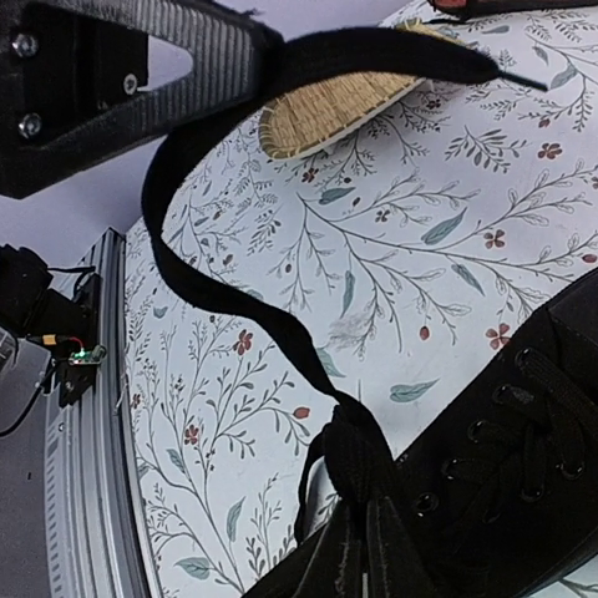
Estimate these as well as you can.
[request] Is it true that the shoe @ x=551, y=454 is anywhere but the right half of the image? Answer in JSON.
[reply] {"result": "no"}
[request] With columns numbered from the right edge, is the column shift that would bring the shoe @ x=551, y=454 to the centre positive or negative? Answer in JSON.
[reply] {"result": "positive"}
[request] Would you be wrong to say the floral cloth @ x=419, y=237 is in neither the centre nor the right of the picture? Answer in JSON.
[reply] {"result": "yes"}
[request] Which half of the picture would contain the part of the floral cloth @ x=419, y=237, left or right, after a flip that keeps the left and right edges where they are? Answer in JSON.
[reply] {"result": "right"}
